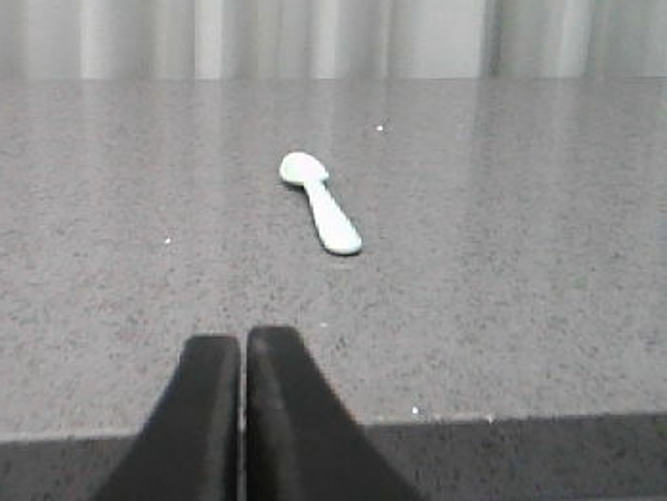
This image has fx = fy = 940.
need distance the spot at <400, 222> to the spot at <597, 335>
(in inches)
6.3 in

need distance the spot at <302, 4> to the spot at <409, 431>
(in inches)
26.8 in

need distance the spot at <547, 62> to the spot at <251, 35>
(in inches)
12.8 in

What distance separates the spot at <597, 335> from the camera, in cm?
46.6 cm

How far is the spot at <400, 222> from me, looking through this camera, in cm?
59.2 cm

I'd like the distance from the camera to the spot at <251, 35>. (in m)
0.988 m

